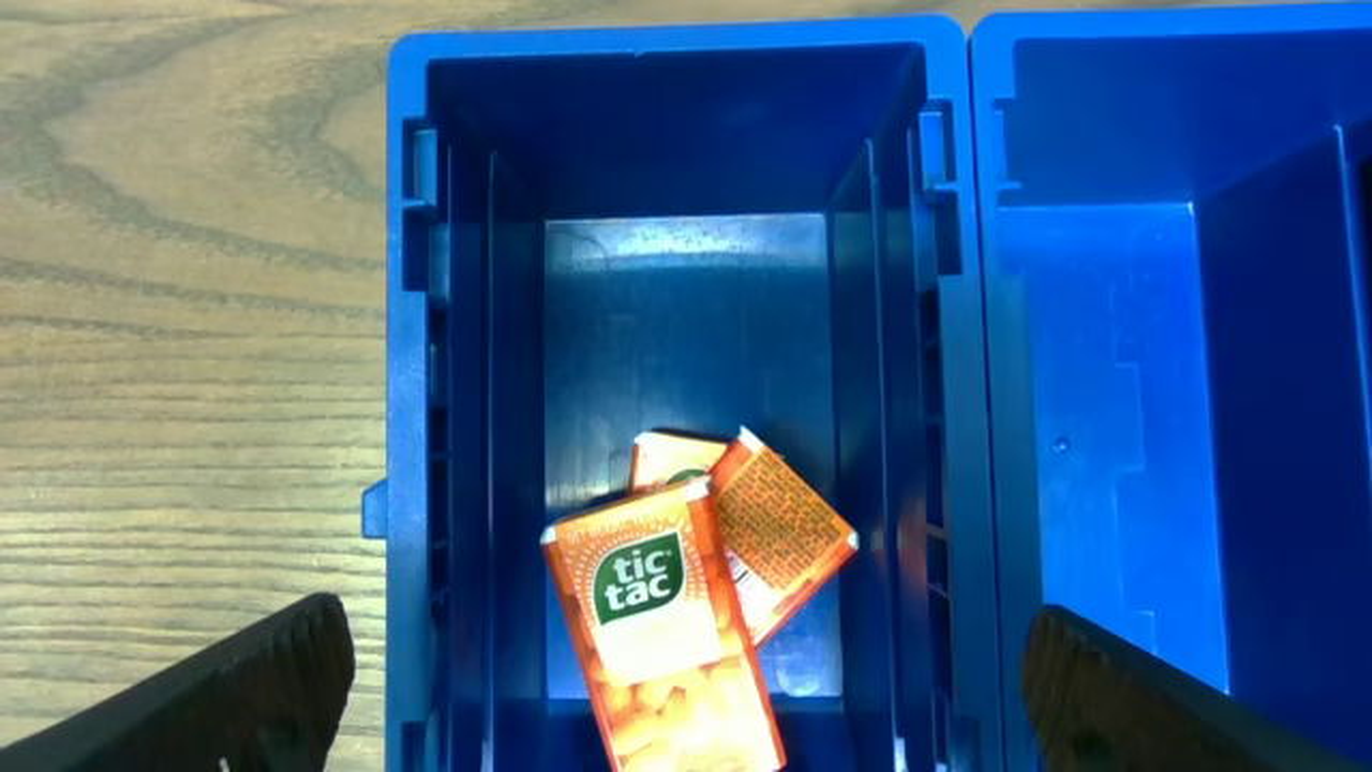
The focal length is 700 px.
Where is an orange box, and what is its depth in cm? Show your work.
Location: (635, 556)
Edges: (581, 667), (742, 622)
Apparent span = √((742 - 581)² + (667 - 622)²) = 167 px
Real span ≈ 3.6 cm
Depth = focal length · real span / apparent span = 700 · 3.6 / 167 = 15.1 cm
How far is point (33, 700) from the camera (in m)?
0.20
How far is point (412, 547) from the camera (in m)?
0.11
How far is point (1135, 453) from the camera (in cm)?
18.8
